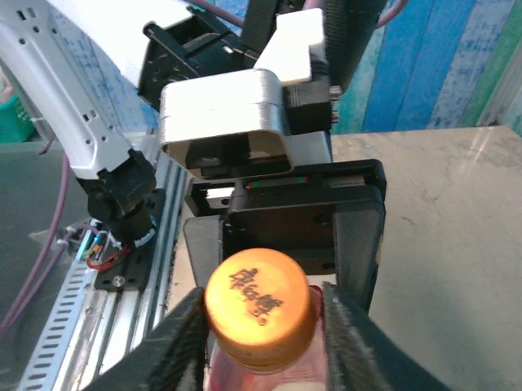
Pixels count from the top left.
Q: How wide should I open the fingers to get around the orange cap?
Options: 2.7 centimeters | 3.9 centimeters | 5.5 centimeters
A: 2.7 centimeters
